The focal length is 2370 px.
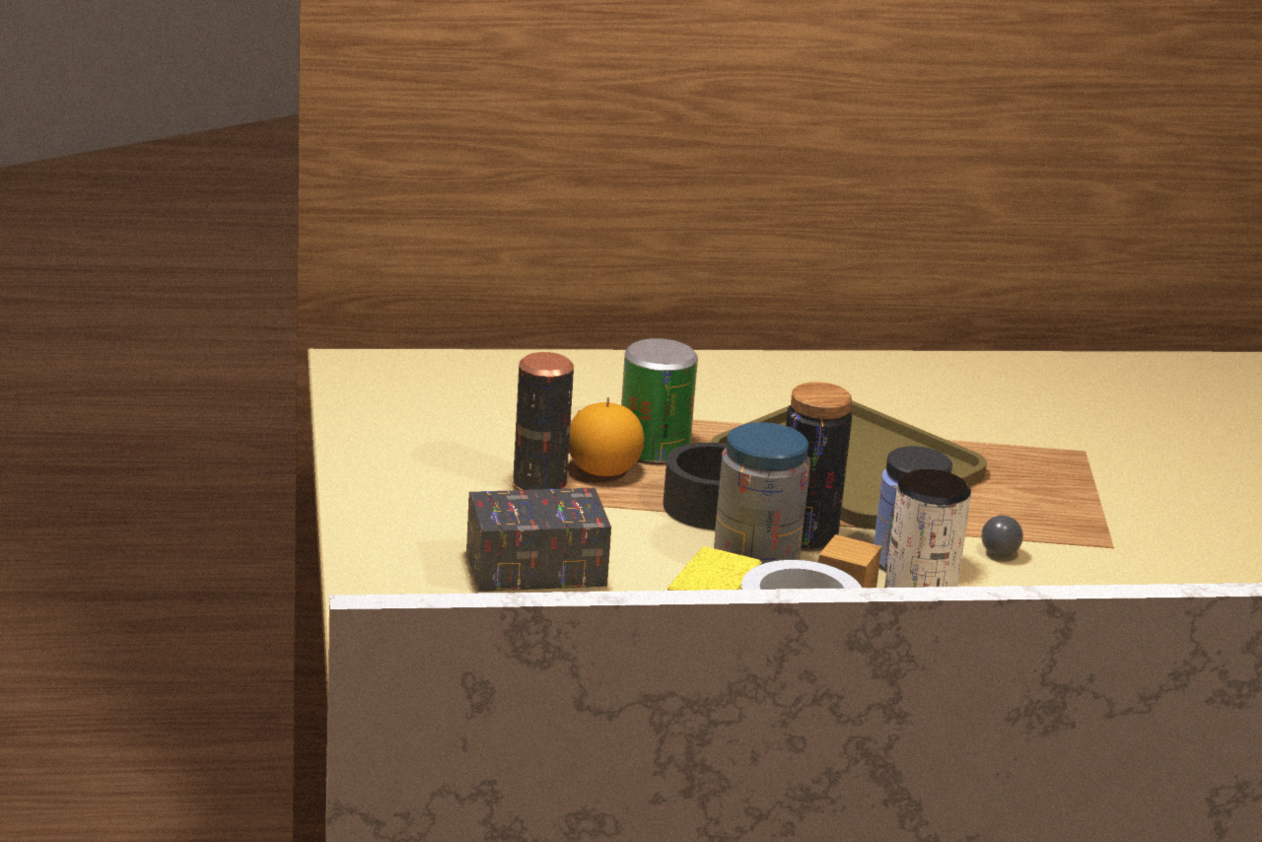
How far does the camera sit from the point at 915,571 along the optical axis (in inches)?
83.86

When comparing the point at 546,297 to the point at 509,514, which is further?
the point at 546,297

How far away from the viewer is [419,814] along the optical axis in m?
1.733

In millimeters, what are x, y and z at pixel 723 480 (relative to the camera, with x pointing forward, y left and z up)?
(2181, -85, -55)

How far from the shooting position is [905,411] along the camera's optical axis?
2.566m

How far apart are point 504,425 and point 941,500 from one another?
0.550 meters

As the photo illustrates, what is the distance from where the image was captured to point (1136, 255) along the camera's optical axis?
109.85 inches

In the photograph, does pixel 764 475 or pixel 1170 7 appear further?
pixel 1170 7

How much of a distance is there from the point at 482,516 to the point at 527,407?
0.577 feet

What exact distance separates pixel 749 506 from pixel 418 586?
1.014 feet

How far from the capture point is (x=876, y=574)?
7.105 ft

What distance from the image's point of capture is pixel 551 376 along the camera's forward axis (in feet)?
7.429

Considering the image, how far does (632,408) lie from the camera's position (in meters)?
2.385

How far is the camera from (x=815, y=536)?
2247 millimetres

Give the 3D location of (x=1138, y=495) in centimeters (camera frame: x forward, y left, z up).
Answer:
(241.5, -51.6, -7.6)

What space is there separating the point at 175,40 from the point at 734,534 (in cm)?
382.2

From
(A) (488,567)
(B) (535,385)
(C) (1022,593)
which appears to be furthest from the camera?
(B) (535,385)

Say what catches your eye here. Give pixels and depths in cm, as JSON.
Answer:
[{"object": "box", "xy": [537, 539], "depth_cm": 213.0}, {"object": "ball", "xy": [1002, 535], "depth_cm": 224.8}]
